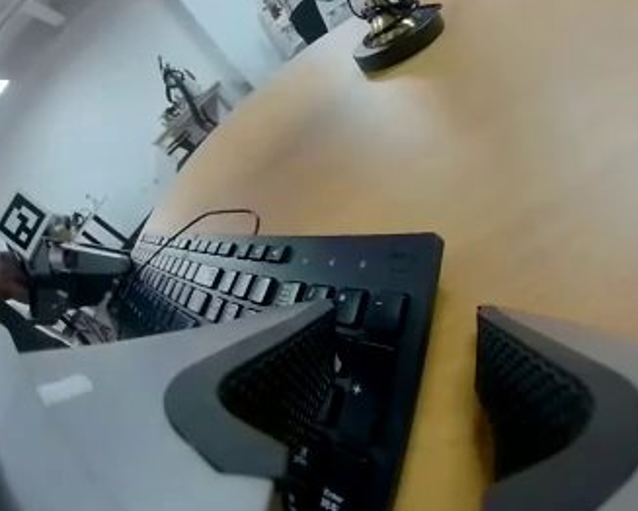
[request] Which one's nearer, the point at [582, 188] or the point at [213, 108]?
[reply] the point at [582, 188]
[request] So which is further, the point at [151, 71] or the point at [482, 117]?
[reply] the point at [151, 71]
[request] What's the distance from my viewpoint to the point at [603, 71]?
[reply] 0.101 m
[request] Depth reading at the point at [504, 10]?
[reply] 0.209 m
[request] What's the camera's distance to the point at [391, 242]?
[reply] 0.132 m
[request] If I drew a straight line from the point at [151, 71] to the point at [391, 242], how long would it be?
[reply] 4.682 m
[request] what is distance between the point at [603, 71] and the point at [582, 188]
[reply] 0.099 m
